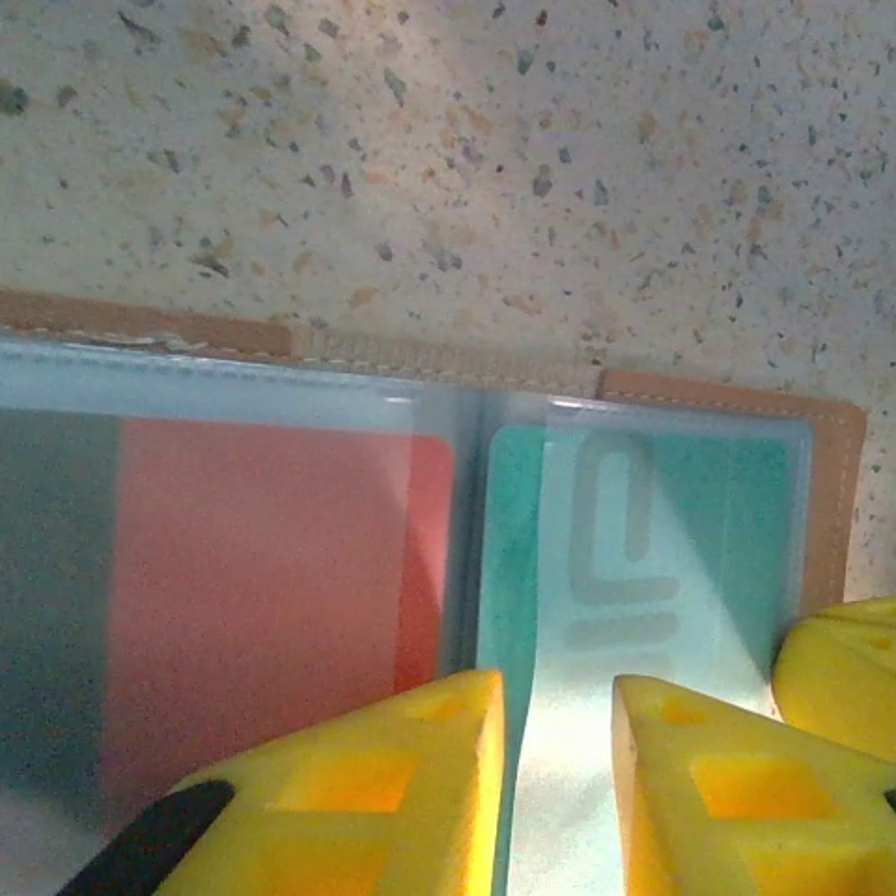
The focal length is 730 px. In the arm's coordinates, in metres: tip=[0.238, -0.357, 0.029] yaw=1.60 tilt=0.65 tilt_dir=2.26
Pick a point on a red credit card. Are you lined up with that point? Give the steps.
Red credit card: pixel (232, 581)
Where the gripper would land if lowered straight down: (529, 693)
Offset right in the picture: about -0.037 m
Offset up in the picture: about 0.021 m
Picture right, in the arm's axes = (cos(yaw), sin(yaw)) = (cos(1.60), sin(1.60)) = (-0.029, 1.000)
Picture up, in the arm's axes = (-sin(yaw), cos(yaw)) = (-1.000, -0.029)
Move = offset right * picture right + offset up * picture up = -0.037 * (-0.029, 1.000) + 0.021 * (-1.000, -0.029) = (-0.020, -0.038) m
Goal = tip + move = (0.238, -0.357) + (-0.020, -0.038) = (0.218, -0.395) m
Distance to move = sqrt((-0.020)^2 + (-0.038)^2) = 0.043 m
Lined up (within 0.02 m)? 0.043 >= 0.02, so no
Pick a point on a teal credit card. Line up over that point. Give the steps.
Teal credit card: pixel (697, 542)
Where the gripper would land if lowered straight down: (529, 693)
Offset right in the picture: about 0.030 m
Offset up in the picture: about 0.018 m
Picture right, in the arm's axes = (cos(yaw), sin(yaw)) = (cos(1.60), sin(1.60)) = (-0.029, 1.000)
Picture up, in the arm's axes = (-sin(yaw), cos(yaw)) = (-1.000, -0.029)
Move = offset right * picture right + offset up * picture up = 0.030 * (-0.029, 1.000) + 0.018 * (-1.000, -0.029) = (-0.019, 0.029) m
Goal = tip + move = (0.238, -0.357) + (-0.019, 0.029) = (0.219, -0.328) m
Distance to move = sqrt((-0.019)^2 + 0.029^2) = 0.035 m
Lined up before the move (within 0.02 m)? 0.035 >= 0.02, so no
